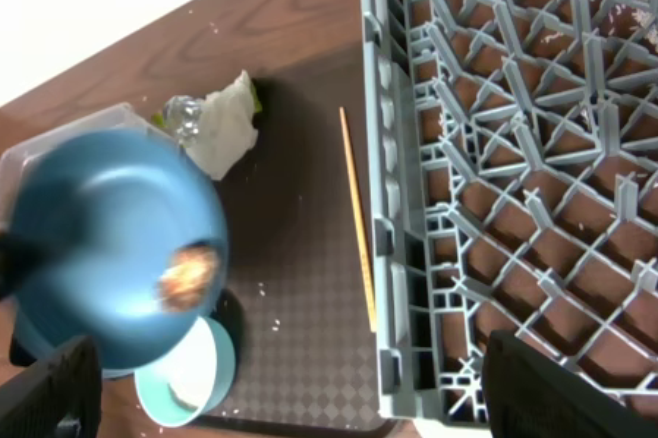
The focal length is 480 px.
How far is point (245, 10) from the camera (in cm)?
67.3
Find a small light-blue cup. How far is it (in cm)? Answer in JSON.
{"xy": [172, 413], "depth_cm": 50.5}
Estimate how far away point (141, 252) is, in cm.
42.2
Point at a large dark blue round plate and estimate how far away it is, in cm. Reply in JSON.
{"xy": [116, 205], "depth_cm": 42.7}
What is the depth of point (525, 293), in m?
0.37
